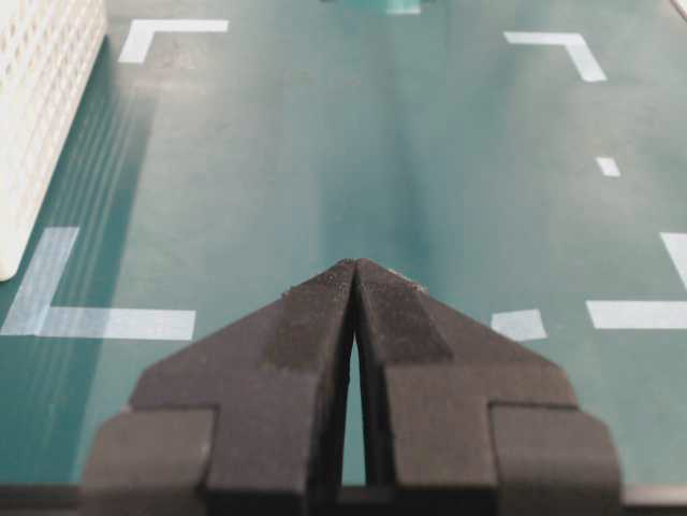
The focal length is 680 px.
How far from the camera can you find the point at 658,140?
48.0 centimetres

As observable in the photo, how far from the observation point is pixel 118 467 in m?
0.071

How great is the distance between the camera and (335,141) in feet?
1.502

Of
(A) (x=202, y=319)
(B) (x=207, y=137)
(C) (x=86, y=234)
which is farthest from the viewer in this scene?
(B) (x=207, y=137)

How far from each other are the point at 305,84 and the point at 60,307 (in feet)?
0.831

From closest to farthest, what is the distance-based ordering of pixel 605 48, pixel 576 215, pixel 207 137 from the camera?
1. pixel 576 215
2. pixel 207 137
3. pixel 605 48

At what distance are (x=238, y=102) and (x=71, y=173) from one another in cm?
12.9

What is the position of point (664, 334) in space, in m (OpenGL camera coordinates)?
(0.173, -0.042, -0.352)

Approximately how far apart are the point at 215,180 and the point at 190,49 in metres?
0.165

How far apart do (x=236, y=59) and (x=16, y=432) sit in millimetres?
334

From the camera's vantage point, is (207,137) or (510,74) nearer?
(207,137)

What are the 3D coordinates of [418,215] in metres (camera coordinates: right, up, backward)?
(0.052, 0.023, -0.408)

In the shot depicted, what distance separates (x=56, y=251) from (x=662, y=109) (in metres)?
0.435

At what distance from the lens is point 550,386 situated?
79mm

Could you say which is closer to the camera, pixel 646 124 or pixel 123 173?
pixel 123 173

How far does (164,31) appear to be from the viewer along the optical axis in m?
0.555

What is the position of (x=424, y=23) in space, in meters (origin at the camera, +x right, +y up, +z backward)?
(0.081, 0.199, -0.589)

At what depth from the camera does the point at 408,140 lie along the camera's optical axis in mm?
463

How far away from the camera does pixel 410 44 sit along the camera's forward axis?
0.560m

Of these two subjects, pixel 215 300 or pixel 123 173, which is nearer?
pixel 215 300

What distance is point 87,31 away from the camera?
1.591 feet

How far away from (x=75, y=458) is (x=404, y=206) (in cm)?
22.9

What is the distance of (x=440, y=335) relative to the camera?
0.097 m
